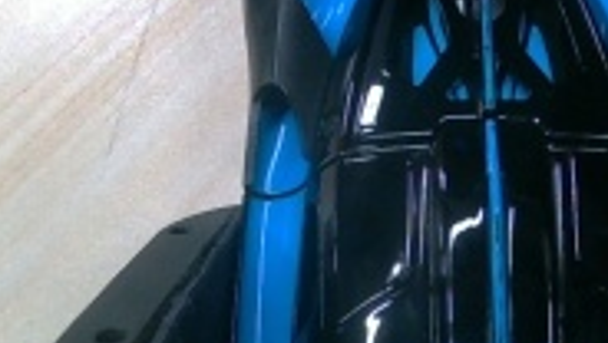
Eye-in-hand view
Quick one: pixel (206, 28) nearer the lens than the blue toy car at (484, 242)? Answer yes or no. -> No
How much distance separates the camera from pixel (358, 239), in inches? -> Roughly 3.0 in
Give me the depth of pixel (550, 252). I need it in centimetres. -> Roughly 7.2 cm
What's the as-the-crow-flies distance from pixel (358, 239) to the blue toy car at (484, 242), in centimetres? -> Roughly 1.4 cm
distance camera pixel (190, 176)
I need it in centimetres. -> Roughly 12.4 cm
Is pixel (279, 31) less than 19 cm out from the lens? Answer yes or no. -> Yes
